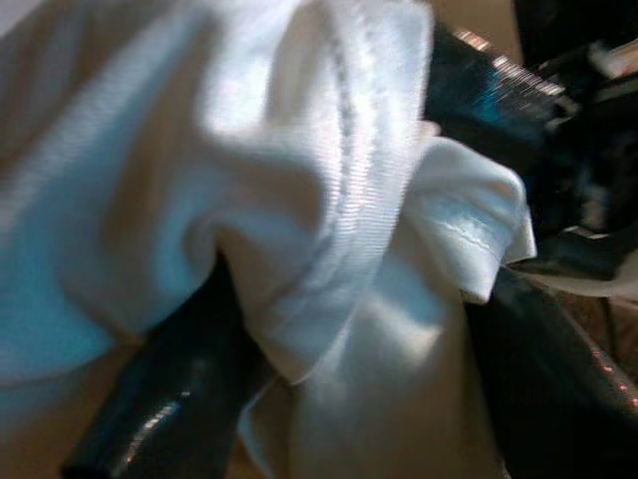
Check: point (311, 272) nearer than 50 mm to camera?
no
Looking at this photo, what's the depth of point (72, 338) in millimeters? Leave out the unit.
67
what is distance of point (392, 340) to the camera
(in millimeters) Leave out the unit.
75
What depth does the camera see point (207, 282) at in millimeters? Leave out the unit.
71
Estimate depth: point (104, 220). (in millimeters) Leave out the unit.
63
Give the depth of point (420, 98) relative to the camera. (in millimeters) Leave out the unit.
64
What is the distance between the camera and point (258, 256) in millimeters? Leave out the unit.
60
